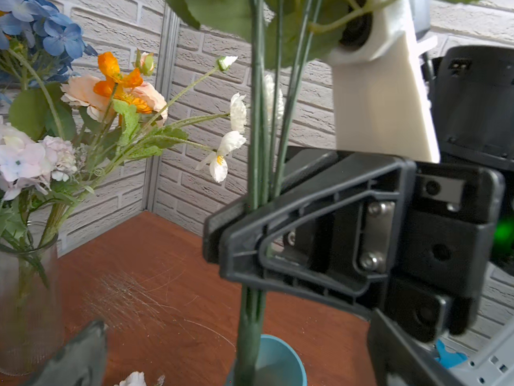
1. Robot, how far are your fingertips from the blue vase?
24.2 centimetres
2. Exercise: find the lateral displacement from the fingertips to the green stem near <23, 61>.
Left 26.2 centimetres
3. Along the gripper's forward direction, how far do the fingertips have left to the green stem near <23, 61>?
29.6 centimetres
